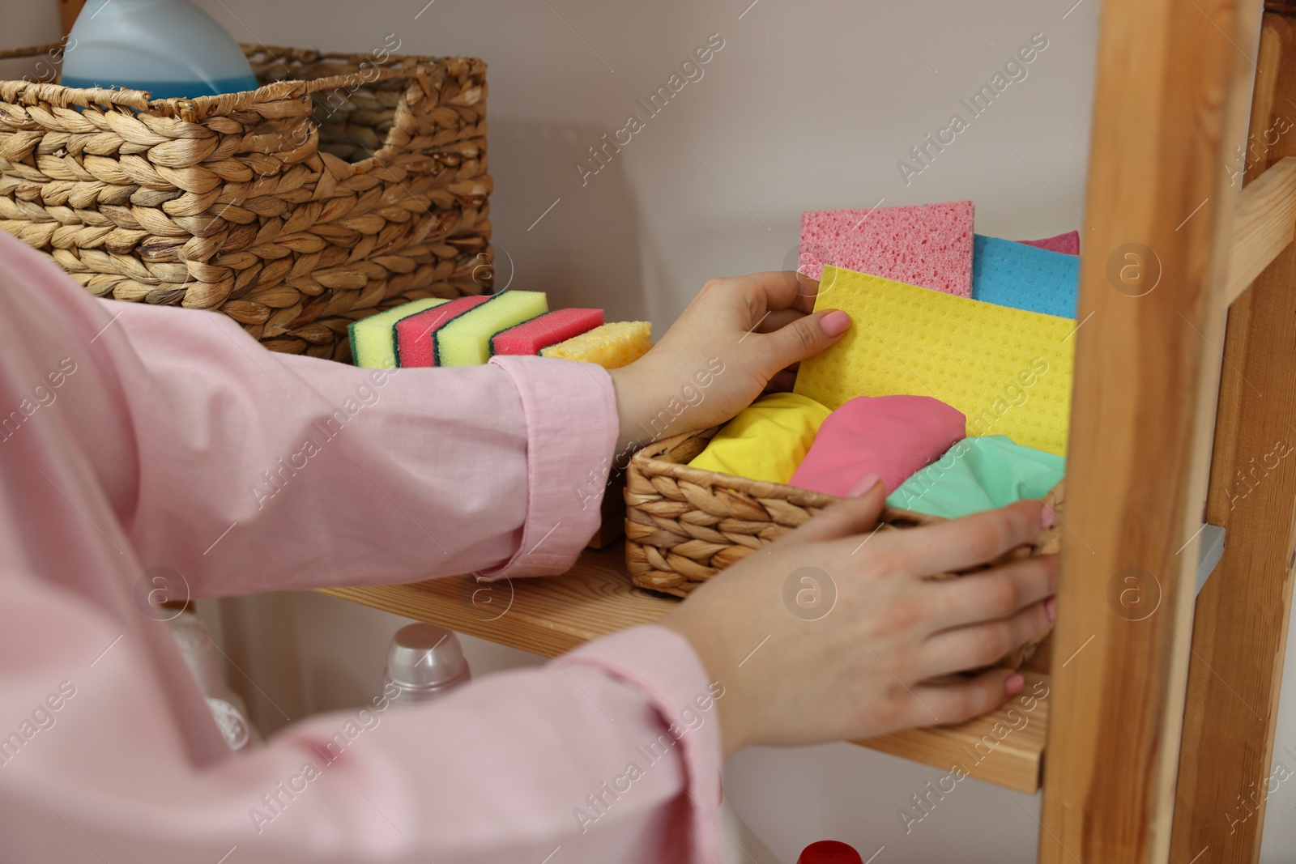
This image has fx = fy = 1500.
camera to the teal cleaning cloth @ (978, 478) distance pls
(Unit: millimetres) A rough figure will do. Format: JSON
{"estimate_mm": 698}
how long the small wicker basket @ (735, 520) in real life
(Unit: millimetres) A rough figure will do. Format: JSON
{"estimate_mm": 202}
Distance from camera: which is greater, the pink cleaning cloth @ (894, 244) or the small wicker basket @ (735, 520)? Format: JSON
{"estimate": "pink cleaning cloth"}
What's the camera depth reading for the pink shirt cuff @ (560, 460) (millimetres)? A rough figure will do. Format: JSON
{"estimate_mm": 727}
